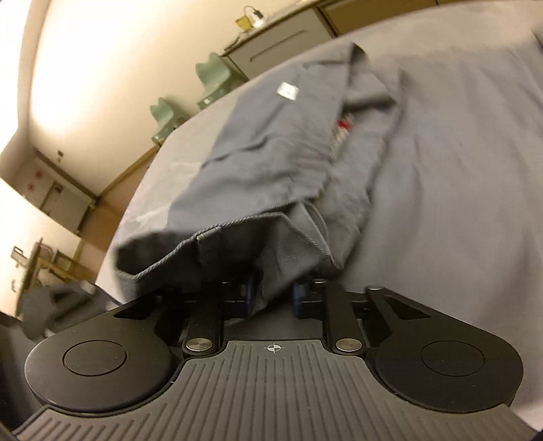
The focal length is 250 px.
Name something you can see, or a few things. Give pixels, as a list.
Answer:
- grey garment (272, 153)

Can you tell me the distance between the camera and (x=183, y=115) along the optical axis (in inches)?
85.14

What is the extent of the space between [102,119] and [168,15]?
1.742 metres

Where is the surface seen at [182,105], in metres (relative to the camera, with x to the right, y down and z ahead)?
(-0.904, -1.100, 2.131)

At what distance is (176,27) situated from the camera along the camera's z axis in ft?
4.654

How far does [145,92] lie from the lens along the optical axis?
2021 mm

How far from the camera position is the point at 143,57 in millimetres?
1677

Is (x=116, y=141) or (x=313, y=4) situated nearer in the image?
(x=313, y=4)

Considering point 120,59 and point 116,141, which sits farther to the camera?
point 116,141

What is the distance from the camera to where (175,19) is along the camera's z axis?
53.28 inches

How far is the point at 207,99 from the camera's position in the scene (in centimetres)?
161.3

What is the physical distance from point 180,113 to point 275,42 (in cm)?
131.6

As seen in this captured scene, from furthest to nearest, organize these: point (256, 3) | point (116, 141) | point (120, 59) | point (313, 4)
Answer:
point (116, 141) > point (120, 59) > point (256, 3) > point (313, 4)

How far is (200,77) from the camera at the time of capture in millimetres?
1722

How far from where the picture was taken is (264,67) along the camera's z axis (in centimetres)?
135.3

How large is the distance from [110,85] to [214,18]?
4.723 feet

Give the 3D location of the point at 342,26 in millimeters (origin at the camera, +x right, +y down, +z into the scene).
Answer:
(342, -1003, 997)

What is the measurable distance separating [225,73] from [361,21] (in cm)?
104.9
